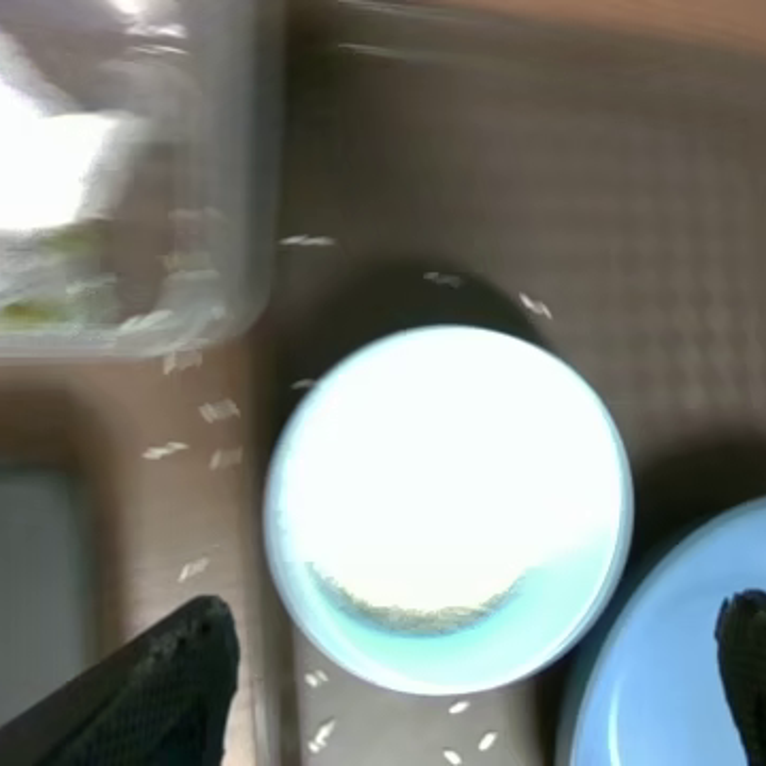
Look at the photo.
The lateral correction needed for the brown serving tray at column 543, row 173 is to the right.
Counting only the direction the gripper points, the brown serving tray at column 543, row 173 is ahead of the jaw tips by 23.4 cm.
